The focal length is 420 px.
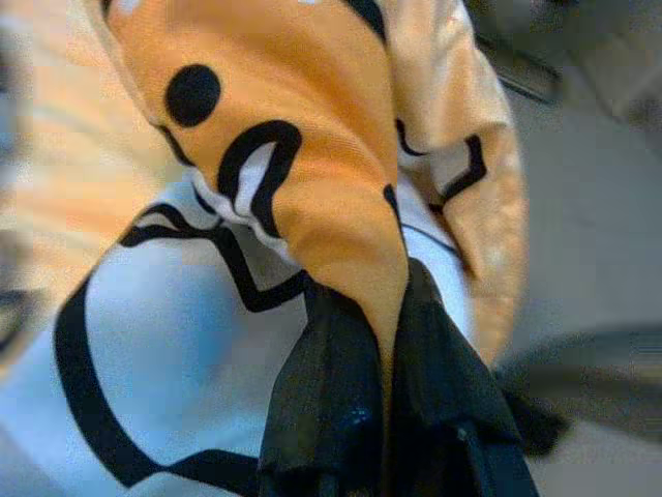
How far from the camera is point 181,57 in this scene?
0.283ft

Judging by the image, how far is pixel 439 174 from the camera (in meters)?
0.150

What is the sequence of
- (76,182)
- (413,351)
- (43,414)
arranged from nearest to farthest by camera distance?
(413,351) → (43,414) → (76,182)

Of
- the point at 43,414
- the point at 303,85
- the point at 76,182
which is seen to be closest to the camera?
the point at 303,85

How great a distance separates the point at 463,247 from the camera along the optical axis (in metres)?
0.159

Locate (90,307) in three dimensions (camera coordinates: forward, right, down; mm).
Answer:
(108, -63, 15)

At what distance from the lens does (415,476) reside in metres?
0.063

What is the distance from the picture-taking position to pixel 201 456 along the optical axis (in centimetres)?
10.5

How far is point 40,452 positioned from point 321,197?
0.321ft

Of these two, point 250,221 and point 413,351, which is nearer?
point 413,351

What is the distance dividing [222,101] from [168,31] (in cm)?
2.0

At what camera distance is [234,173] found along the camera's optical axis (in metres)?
0.088

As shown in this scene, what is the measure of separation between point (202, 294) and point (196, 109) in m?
0.048

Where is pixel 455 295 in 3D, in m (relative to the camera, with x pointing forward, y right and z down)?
(0.154, 0.044, 0.017)

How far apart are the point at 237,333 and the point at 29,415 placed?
0.056 m

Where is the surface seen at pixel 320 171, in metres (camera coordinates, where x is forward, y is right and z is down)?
(0.080, -0.003, -0.015)

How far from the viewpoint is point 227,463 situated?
0.341 feet

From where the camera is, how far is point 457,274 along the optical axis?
0.518ft

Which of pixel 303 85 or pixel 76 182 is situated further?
pixel 76 182

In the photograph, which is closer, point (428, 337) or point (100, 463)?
point (428, 337)

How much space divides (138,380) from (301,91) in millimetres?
80

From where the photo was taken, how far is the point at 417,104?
4.81 inches

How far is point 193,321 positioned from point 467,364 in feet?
0.237
